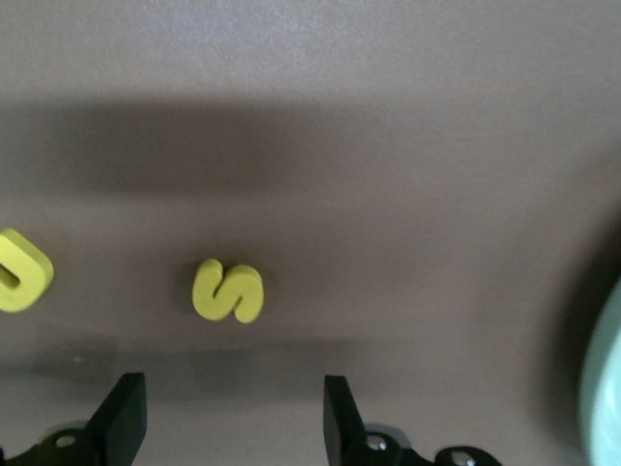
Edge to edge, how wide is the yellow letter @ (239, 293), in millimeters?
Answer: 17 millimeters
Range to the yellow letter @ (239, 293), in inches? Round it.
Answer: 6 inches
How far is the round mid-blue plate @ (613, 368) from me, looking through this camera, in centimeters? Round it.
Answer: 15 centimeters
